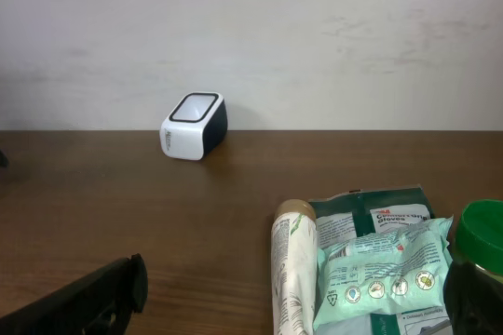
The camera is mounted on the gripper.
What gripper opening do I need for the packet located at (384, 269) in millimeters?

My estimate is 71 mm.

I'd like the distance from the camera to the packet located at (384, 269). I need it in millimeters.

It's roughly 239 mm from the lens.

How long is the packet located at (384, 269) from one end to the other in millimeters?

Best guess, 106 mm.

